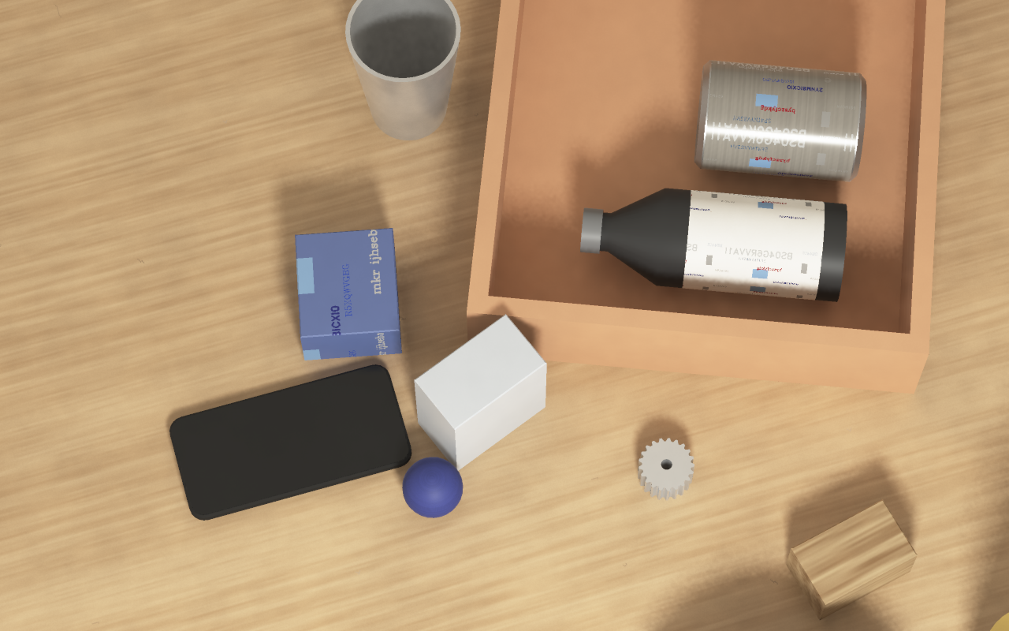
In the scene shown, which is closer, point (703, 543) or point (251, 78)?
point (703, 543)

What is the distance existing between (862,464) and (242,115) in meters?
0.49

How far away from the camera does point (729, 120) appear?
1.94 meters

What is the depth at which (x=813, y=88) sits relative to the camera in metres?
1.94

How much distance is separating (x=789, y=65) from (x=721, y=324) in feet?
0.79

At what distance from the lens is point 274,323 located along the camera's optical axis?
6.430ft

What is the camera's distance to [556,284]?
1.97 metres

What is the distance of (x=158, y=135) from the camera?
2012 millimetres

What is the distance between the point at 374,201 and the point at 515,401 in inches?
7.86

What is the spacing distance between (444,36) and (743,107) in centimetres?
20.8

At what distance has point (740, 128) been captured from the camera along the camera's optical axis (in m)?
1.94

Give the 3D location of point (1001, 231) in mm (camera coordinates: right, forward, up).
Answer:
(340, 1984, 57)

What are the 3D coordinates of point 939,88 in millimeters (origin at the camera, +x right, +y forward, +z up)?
(291, 1941, 152)

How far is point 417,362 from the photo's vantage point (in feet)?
6.40

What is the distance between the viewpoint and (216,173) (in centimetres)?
200.1

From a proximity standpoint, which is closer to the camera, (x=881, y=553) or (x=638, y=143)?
(x=881, y=553)
